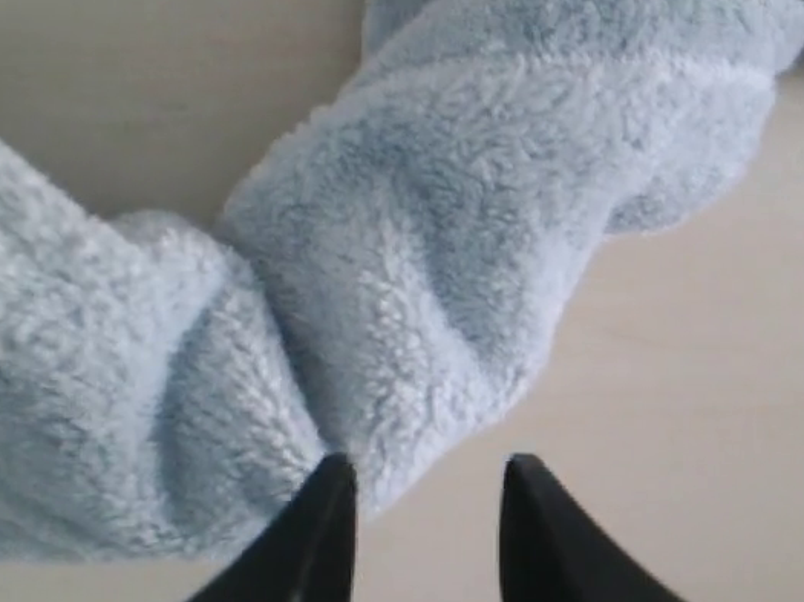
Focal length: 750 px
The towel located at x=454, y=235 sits 2.3 in from the gripper's fingertips.
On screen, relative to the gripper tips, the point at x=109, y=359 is higher.
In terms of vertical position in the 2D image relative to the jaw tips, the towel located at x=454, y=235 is further up.
